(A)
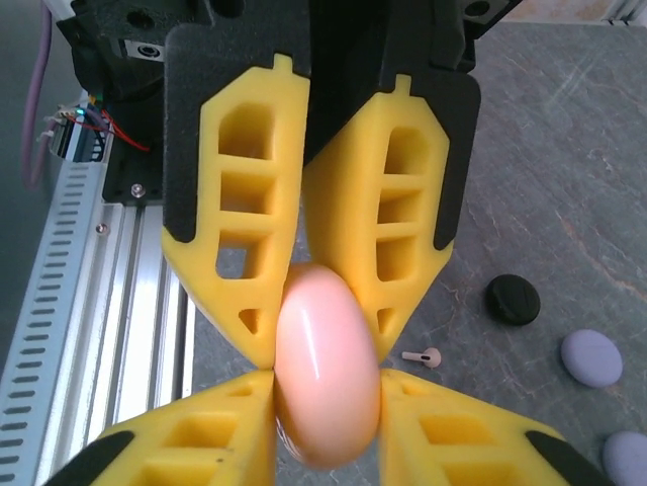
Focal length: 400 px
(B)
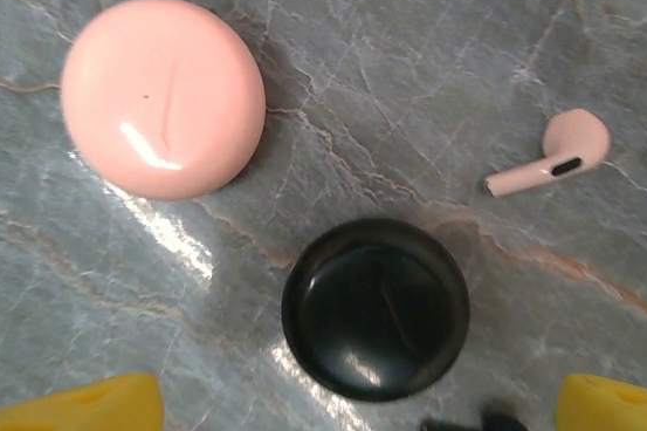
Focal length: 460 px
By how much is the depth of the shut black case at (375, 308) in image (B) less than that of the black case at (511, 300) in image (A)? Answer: 0.242 meters
